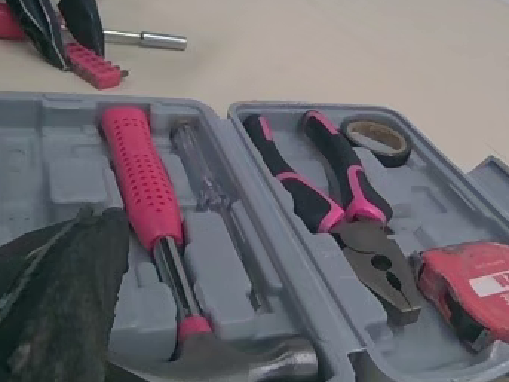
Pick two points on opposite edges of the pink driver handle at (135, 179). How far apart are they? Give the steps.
Physical size ≈ 2.1 cm
Edges: (119, 184), (165, 171)
Size in pixels = √((165 - 119)² + (184 - 171)²) = 48 px
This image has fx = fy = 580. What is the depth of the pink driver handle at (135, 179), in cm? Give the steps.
Distance from the camera = focal length × physical size / size in pixels = 580 × 2.1 / 48 = 25.4 cm
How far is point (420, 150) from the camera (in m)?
0.359
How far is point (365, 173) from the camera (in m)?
0.306
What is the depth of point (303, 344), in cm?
19.7
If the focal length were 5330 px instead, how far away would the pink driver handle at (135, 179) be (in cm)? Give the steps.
Distance from the camera = focal length × physical size / size in pixels = 5330 × 2.1 / 48 = 233.2 cm
